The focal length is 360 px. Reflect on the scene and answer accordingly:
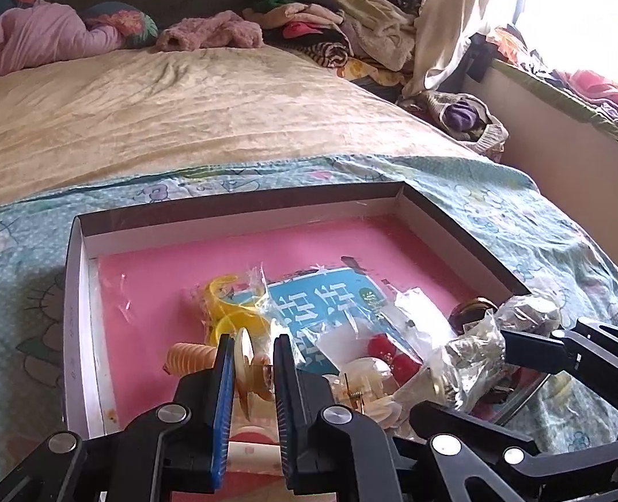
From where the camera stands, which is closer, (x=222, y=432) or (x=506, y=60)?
(x=222, y=432)

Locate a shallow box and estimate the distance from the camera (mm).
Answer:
(443, 217), 313 mm

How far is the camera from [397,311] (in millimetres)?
223

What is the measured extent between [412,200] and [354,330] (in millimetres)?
179

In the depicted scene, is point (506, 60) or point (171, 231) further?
point (506, 60)

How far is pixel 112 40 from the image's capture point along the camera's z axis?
1.006 m

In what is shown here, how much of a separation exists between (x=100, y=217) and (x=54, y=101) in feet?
1.810

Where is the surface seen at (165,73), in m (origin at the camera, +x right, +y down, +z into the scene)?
(-0.342, -0.451, 0.755)

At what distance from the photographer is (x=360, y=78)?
155.2 cm

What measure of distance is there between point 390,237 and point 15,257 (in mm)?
324

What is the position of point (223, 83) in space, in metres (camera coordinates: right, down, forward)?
(-0.181, -0.381, 0.721)

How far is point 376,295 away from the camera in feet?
0.828

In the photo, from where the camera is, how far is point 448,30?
1.411 metres

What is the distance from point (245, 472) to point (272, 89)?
74.3 cm

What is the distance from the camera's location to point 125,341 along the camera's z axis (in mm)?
181

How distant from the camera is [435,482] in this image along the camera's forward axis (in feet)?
0.196

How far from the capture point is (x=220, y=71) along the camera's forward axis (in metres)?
0.829

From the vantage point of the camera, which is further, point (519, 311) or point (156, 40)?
point (156, 40)
